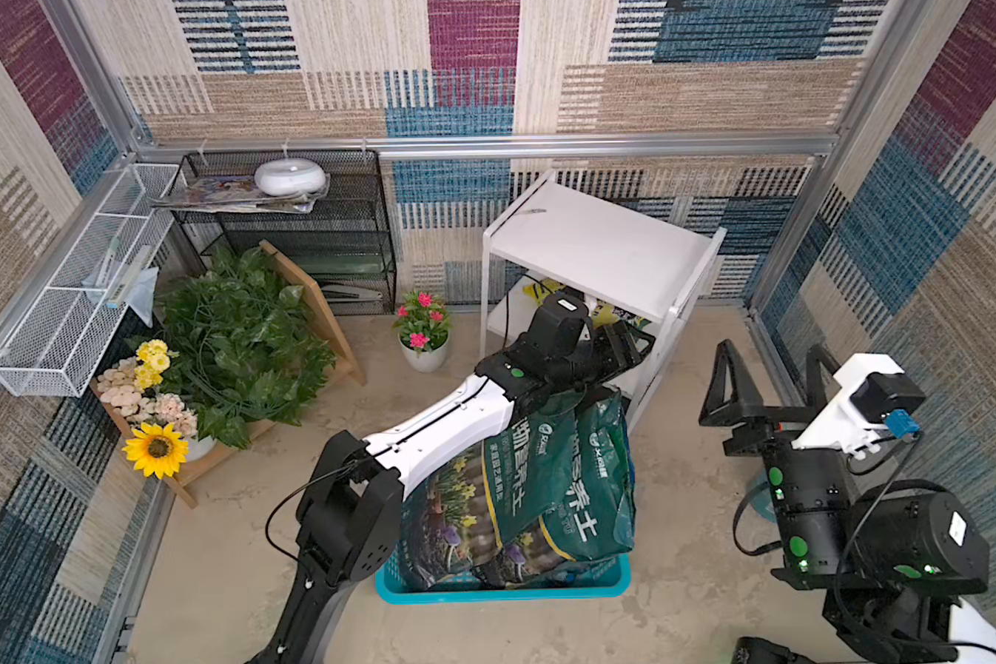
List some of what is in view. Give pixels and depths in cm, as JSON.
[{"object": "teal plastic basket", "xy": [401, 579], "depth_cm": 83.1}, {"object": "white round device", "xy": [279, 175], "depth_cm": 90.2}, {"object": "green leafy plant", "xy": [241, 343], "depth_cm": 86.2}, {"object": "white three-tier shelf", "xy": [633, 261], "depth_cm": 81.1}, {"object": "pink flowers white pot", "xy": [423, 329], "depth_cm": 100.5}, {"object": "wooden plant stand", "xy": [344, 358], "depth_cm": 102.5}]
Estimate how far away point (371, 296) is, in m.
1.113
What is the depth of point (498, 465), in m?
0.797
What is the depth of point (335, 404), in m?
1.079
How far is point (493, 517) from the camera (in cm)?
75.6
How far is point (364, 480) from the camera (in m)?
0.574
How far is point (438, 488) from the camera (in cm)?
83.5
